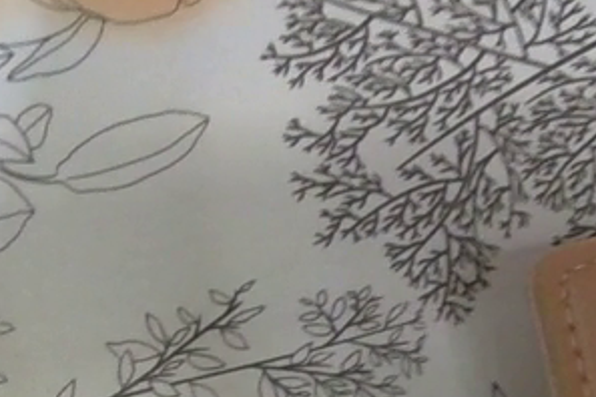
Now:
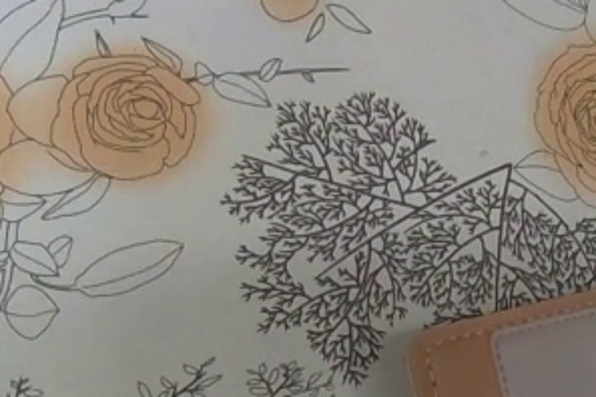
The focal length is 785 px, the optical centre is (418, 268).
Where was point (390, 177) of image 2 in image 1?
[507, 21]
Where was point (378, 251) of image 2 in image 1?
[489, 130]
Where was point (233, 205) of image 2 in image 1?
[280, 61]
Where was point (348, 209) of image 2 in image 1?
[446, 68]
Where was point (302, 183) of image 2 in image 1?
[379, 29]
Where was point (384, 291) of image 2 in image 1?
[497, 188]
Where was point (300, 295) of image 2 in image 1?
[375, 193]
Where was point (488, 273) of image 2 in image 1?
out of view
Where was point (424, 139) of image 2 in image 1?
out of view
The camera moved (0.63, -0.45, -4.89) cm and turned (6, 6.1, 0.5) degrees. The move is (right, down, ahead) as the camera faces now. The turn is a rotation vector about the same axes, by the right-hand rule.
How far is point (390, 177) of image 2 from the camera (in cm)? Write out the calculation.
Match in image 1: (507, 21)
Lens distortion: small
Without the rotation = (507, 21) rotated by (-6, -6.1, -0.5) degrees = (420, 110)
Disparity in y = 110 − 177 = -67 px
Pixels from centre = 110 − 268 = -158 px
Depth = (focal length × move down − pixels from centre × move ahead) / disparity = (785 × (-0.45) − (-158) × (-4.89)) / (-67) = (-353.25 − 772.62) / (-67) = -1125.87 / (-67) = 16.8 cm
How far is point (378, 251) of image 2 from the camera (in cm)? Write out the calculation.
Match in image 1: (489, 130)
Lens distortion: small
Without the rotation = (489, 130) rotated by (-6, -6.1, -0.5) degrees = (404, 214)
Disparity in y = 214 − 251 = -37 px
Pixels from centre = 214 − 268 = -54 px
Depth = (focal length × move down − pixels from centre × move ahead) / disparity = (785 × (-0.45) − (-54) × (-4.89)) / (-37) = (-353.25 − 264.06) / (-37) = -617.31 / (-37) = 16.7 cm
